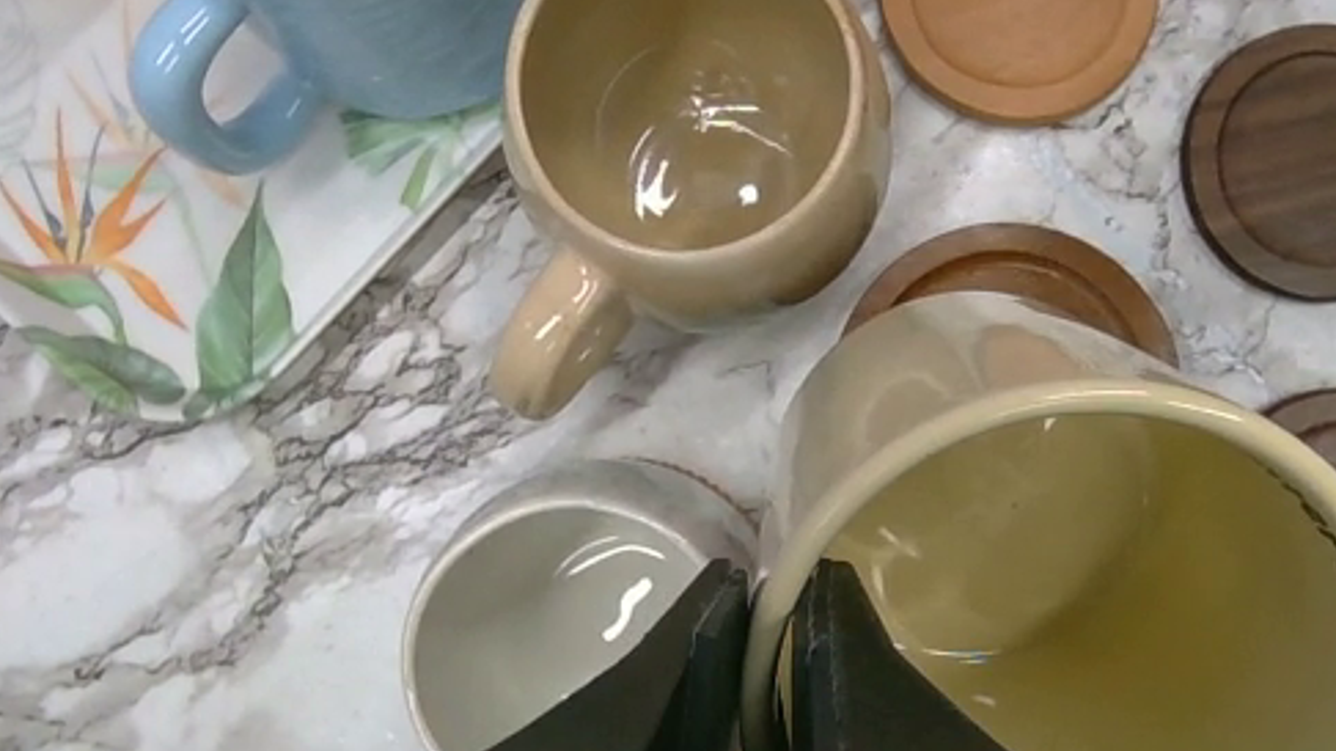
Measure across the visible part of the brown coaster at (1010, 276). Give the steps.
Physical size: about 8.5 cm
Edges: (880, 272), (1151, 298)
Apparent size = sqrt((1151 - 880)^2 + (298 - 272)^2) = 272 px
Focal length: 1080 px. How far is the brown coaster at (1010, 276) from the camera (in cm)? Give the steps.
Distance from the camera = focal length * physical size / apparent size = 1080 * 8.5 / 272 = 33.8 cm
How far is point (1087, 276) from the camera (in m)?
0.336
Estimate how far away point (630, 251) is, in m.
0.250
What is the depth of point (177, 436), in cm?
34.2
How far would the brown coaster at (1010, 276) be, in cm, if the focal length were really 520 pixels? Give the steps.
Distance from the camera = focal length * physical size / apparent size = 520 * 8.5 / 272 = 16.2 cm
